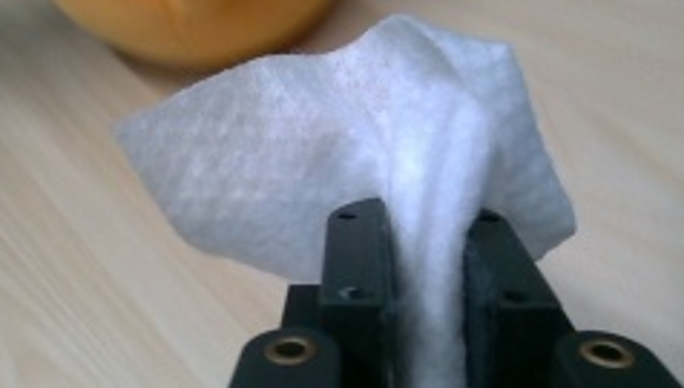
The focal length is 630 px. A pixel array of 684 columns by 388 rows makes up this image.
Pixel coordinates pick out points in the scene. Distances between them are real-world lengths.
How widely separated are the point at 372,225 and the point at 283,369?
0.108 ft

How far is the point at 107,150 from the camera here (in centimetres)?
25.9

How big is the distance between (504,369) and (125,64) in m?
0.270

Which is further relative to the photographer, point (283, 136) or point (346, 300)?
point (283, 136)

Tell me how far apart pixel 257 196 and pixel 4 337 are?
0.142 m

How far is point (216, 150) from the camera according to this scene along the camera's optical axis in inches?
4.43

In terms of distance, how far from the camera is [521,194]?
0.112 meters

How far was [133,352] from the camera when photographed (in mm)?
190

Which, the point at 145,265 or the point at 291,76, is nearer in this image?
the point at 291,76

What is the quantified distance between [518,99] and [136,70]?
0.752 ft

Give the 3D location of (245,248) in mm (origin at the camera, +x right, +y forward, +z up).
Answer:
(-18, 120, -11)

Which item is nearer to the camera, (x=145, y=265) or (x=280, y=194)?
(x=280, y=194)

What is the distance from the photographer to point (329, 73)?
116mm

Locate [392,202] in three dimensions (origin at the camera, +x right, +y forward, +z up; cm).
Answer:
(0.8, 9.7, -0.1)

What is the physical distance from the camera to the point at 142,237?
221mm

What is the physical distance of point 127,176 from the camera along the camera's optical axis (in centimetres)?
24.5

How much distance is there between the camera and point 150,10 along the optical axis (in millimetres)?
229

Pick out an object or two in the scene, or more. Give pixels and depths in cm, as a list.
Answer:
- white wet wipe (346, 133): 10.7 cm
